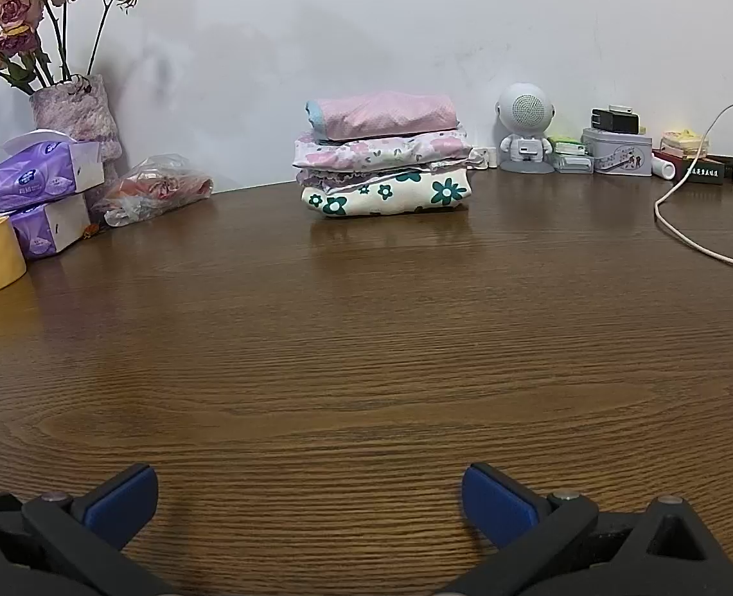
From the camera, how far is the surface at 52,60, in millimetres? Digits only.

573

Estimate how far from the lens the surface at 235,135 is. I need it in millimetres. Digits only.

715

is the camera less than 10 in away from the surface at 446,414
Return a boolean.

true

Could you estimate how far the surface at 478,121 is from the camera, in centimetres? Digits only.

70.2

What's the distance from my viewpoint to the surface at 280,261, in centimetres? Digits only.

39.5

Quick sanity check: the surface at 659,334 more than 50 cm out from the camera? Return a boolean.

false

